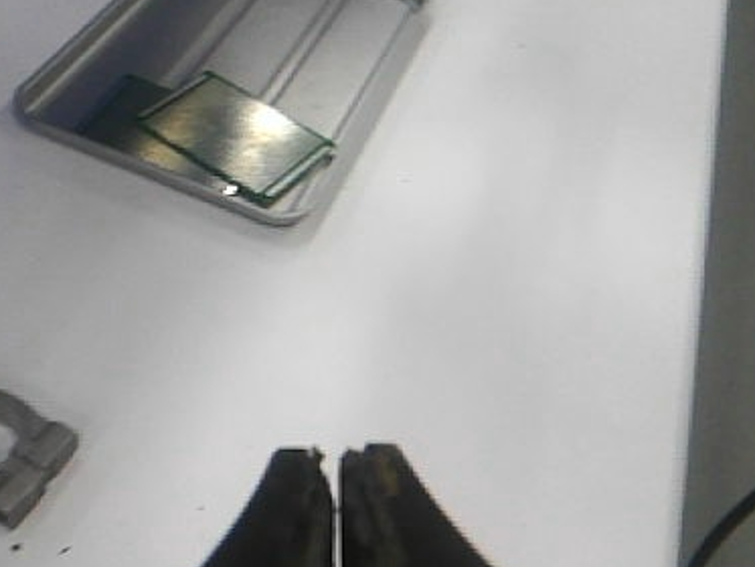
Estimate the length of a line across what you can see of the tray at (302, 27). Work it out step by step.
True size ≈ 15.2 cm
Edge pixels: (104, 10), (377, 119)
Size in the image = √((377 - 104)² + (119 - 10)²) = 294 px
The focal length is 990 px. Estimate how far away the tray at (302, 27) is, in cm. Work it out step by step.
Distance = focal length · true size / size in the image = 990 · 15.2 / 294 = 51.2 cm
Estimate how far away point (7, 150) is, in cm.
44.5
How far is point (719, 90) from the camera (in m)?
0.608
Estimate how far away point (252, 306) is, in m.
0.412
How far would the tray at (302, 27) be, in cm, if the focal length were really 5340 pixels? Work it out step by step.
Distance = focal length · true size / size in the image = 5340 · 15.2 / 294 = 276.1 cm
